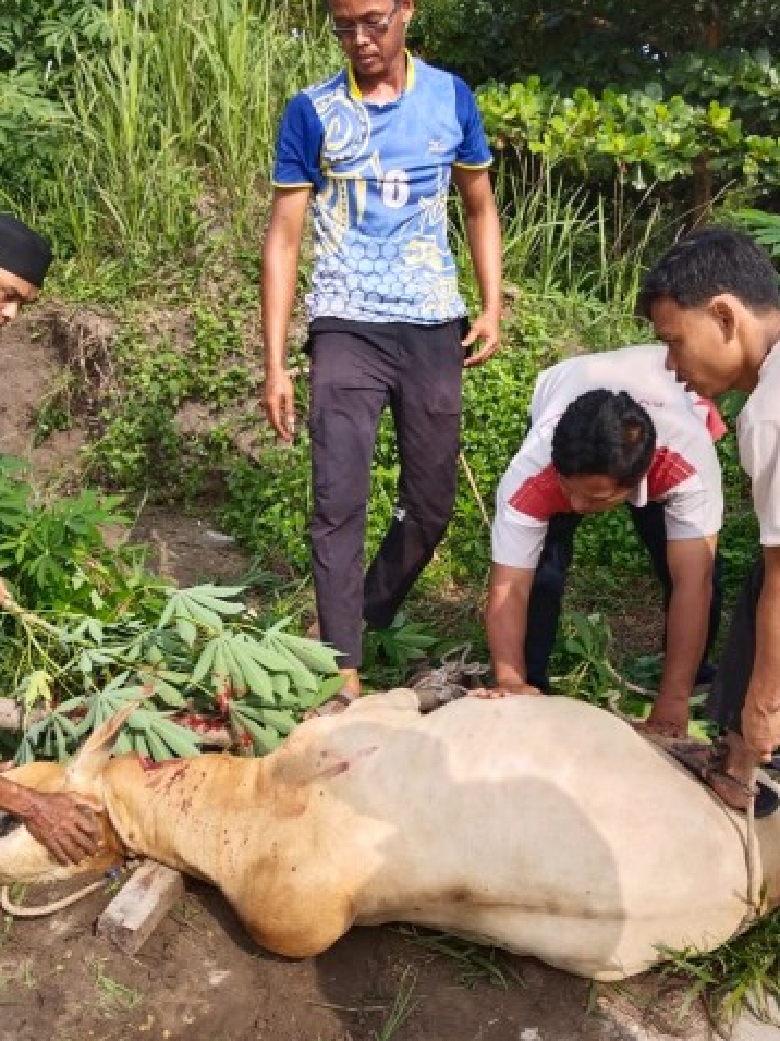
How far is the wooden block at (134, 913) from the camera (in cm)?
325.0
